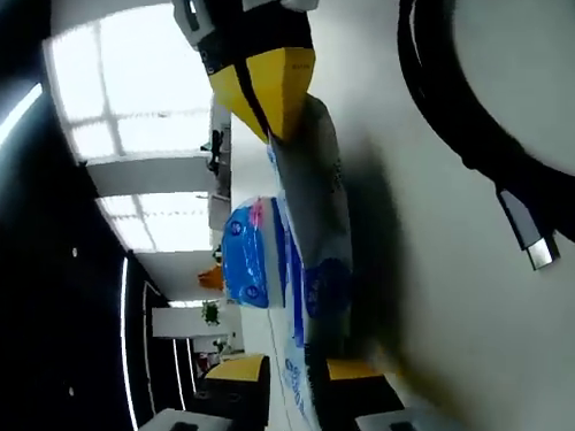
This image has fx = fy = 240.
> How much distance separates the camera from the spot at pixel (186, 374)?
Looks like 429 centimetres.
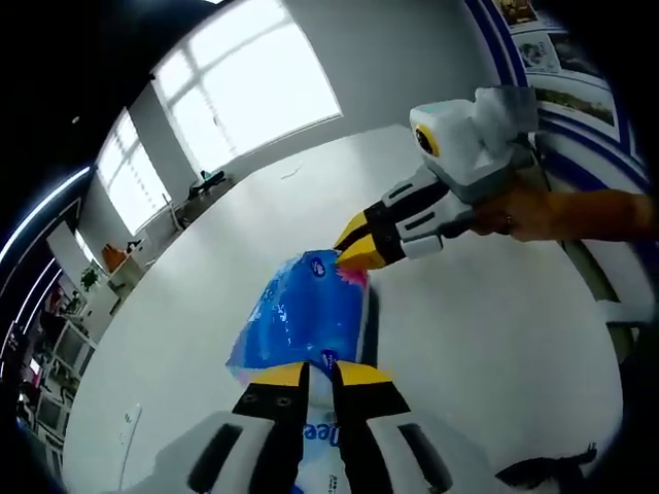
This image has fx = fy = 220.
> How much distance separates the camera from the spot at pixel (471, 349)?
Looks like 14 centimetres.
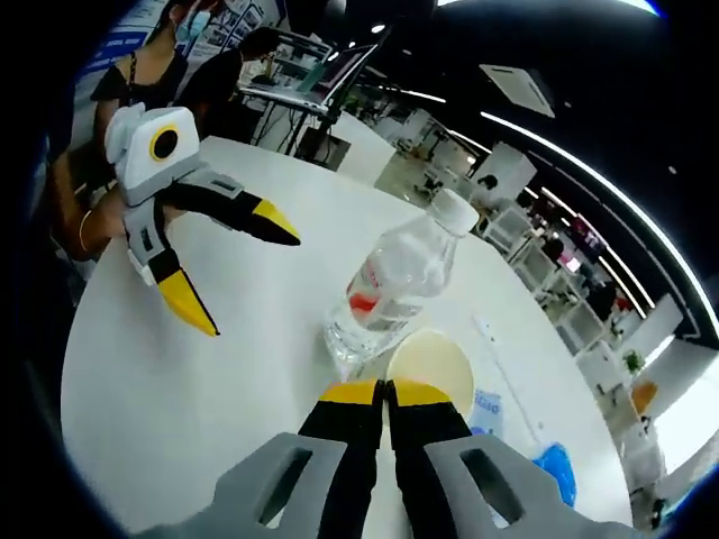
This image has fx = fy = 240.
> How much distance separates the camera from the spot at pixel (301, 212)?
Looks like 38 centimetres.
